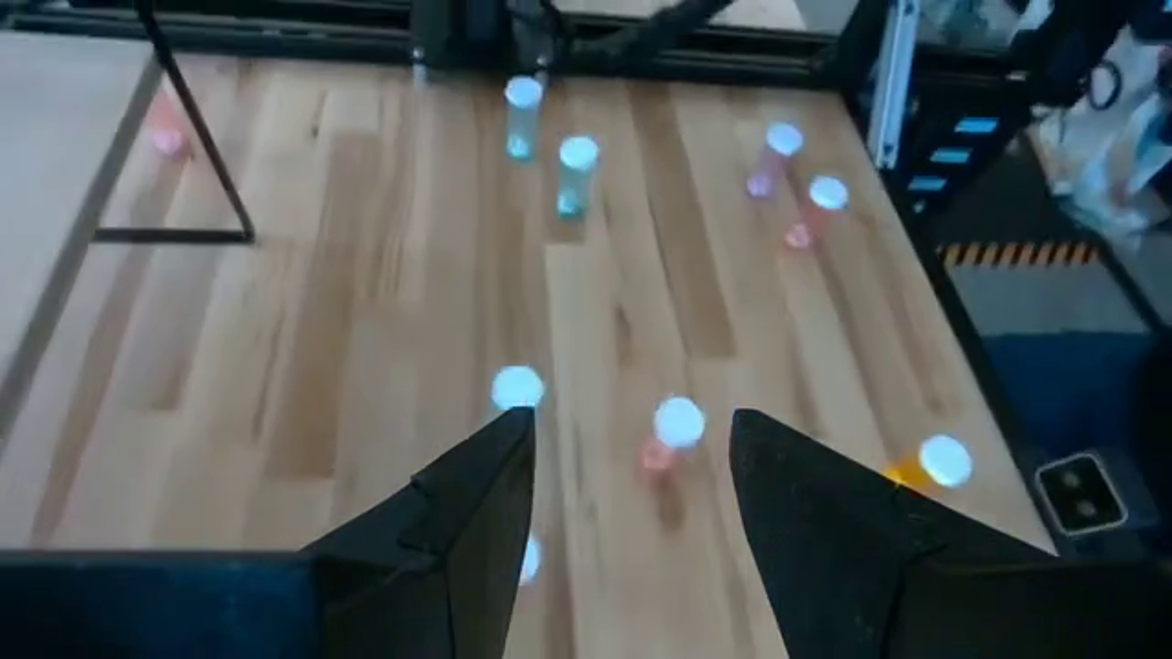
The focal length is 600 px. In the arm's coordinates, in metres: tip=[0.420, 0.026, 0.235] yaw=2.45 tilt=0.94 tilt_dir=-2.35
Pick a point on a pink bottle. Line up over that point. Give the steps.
Pink bottle: at (782, 138)
Going straight down, the gripper lands at: (551, 626)
Gap right in the picture: about 0.162 m
Gap up in the picture: about 0.336 m
Picture right, in the arm's axes = (cos(yaw), sin(yaw)) = (cos(2.45), sin(2.45)) = (-0.770, 0.638)
Picture up, in the arm's axes = (-sin(yaw), cos(yaw)) = (-0.638, -0.770)
Move = gap right * picture right + gap up * picture up = 0.162 * (-0.770, 0.638) + 0.336 * (-0.638, -0.770) = (-0.339, -0.155) m
New position = tip + move = (0.420, 0.026) + (-0.339, -0.155) = (0.081, -0.129) m
Distance to move = sqrt((-0.339)^2 + (-0.155)^2) = 0.373 m
Lined up already (within 0.02 m)? 0.373 >= 0.02, so no
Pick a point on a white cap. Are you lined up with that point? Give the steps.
White cap: at (945, 460)
Going straight down, the gripper lands at: (551, 626)
Gap right in the picture: about 0.215 m
Gap up in the picture: about 0.079 m
Picture right, in the arm's axes = (cos(yaw), sin(yaw)) = (cos(2.45), sin(2.45)) = (-0.770, 0.638)
Picture up, in the arm's axes = (-sin(yaw), cos(yaw)) = (-0.638, -0.770)
Move = gap right * picture right + gap up * picture up = 0.215 * (-0.770, 0.638) + 0.079 * (-0.638, -0.770) = (-0.216, 0.076) m
New position = tip + move = (0.420, 0.026) + (-0.216, 0.076) = (0.204, 0.102) m
Distance to move = sqrt((-0.216)^2 + 0.076^2) = 0.229 m
Lined up (within 0.02 m)? 0.229 >= 0.02, so no
